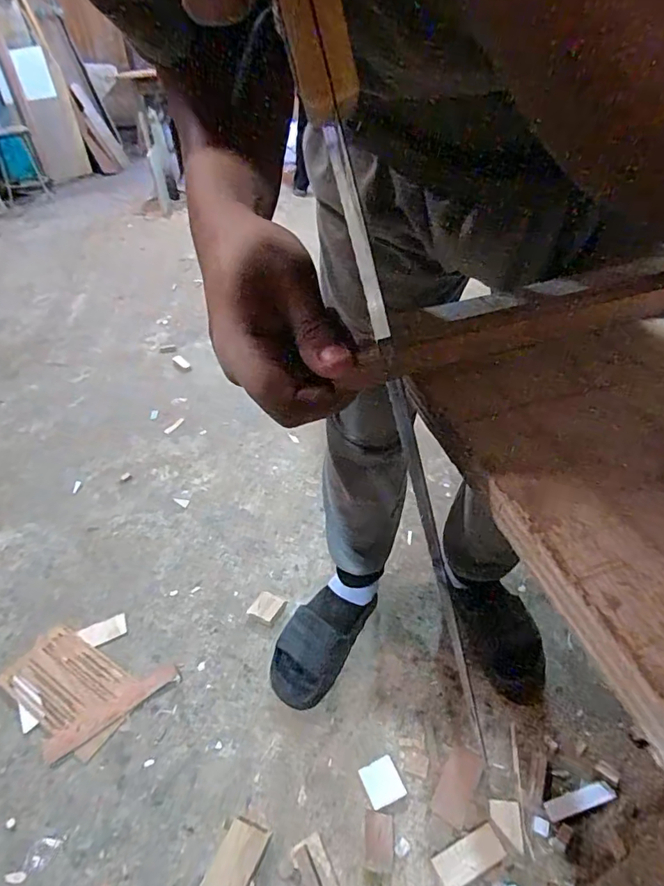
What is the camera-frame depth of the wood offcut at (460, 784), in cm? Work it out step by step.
Opposite edges: (469, 749), (450, 826)
Physical span across the line of sight ≈ 11.5 cm
Span in the image = √((469 − 450)² + (826 − 749)²) = 79 px
Focal length ≈ 480 px
Distance from the camera = focal length × physical span ÷ span in the image = 480 × 11.5 ÷ 79 = 69.9 cm
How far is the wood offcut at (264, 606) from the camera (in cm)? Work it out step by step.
Opposite edges: (254, 600), (281, 614)
Physical span across the line of sight ≈ 5.8 cm
Span in the image = √((281 − 254)² + (614 − 600)²) = 30 px
Distance from the camera = focal length × physical span ÷ span in the image = 480 × 5.8 ÷ 30 = 92.8 cm
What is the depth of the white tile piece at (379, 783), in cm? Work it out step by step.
Opposite edges: (372, 761), (392, 804)
Physical span across the line of sight ≈ 6.8 cm
Span in the image = √((392 − 372)² + (804 − 761)²) = 47 px
Distance from the camera = focal length × physical span ÷ span in the image = 480 × 6.8 ÷ 47 = 69.4 cm
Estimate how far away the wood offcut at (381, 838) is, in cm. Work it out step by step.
Opposite edges: (379, 812), (379, 874)
Physical span across the line of sight ≈ 8.3 cm
Span in the image = 874 − 812 = 62 px
Distance from the camera = focal length × physical span ÷ span in the image = 480 × 8.3 ÷ 62 = 64.3 cm
